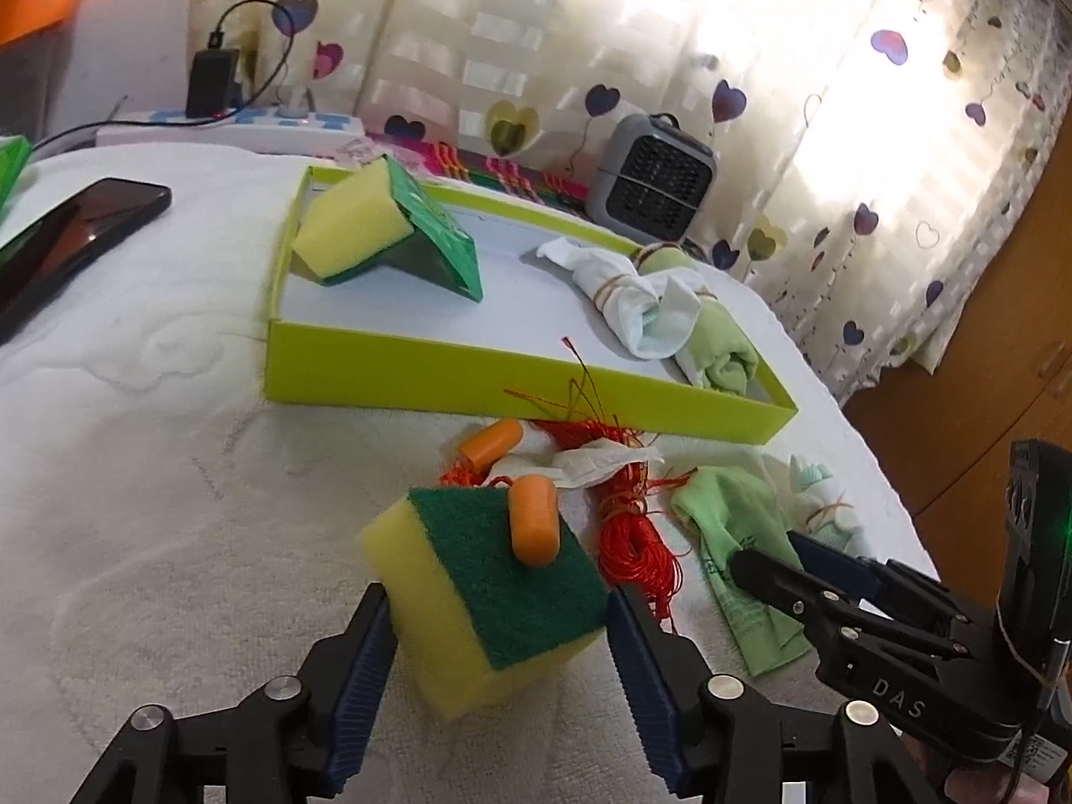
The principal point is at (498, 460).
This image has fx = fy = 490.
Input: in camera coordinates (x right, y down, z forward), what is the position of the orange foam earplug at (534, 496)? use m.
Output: 0.008, 0.007, 0.112
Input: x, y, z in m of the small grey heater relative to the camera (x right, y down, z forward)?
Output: 0.149, -0.282, 0.398
